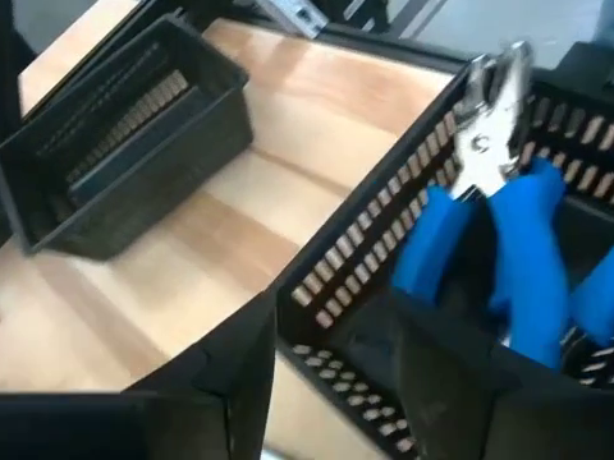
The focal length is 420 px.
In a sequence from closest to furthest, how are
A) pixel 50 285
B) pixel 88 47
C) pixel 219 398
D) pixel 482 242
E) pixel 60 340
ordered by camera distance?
pixel 219 398 < pixel 482 242 < pixel 60 340 < pixel 50 285 < pixel 88 47

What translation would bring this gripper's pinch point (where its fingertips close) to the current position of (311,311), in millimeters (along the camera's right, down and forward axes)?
(-6, 13, 61)

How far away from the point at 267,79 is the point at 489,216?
188 millimetres

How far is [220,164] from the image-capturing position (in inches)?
10.52

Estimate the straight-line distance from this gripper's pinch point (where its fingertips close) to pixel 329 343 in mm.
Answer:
82

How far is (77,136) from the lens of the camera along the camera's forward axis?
29.3 cm

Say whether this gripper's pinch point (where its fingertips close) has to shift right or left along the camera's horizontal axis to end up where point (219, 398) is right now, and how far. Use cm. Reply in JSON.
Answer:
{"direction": "left", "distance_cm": 1.9}

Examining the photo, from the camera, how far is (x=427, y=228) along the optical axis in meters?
0.17

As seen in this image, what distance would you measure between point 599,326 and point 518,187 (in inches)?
2.11

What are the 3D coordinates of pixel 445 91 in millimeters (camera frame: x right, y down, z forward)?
(61, -61, 184)

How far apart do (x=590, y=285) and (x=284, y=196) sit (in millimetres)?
159

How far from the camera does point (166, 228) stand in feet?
0.87

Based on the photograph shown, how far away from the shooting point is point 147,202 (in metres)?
0.24

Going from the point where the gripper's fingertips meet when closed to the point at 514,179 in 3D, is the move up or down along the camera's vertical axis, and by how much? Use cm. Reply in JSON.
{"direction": "up", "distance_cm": 3.9}

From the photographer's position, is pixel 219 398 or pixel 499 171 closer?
pixel 219 398

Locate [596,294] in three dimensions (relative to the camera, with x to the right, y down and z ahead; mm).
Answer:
(97, 22, 140)

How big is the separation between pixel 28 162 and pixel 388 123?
244 mm

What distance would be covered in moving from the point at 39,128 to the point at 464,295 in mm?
287

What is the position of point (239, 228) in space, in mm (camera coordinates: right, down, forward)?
(-40, -1, 248)

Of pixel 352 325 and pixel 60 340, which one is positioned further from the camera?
pixel 60 340

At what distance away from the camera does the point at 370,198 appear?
0.17 m

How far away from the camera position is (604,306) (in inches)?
5.45

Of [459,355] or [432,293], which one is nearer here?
[459,355]

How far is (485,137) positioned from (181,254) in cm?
17.8

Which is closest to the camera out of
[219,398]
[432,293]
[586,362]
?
[219,398]

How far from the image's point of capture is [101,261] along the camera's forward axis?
257mm

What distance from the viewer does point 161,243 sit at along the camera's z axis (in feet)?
0.85
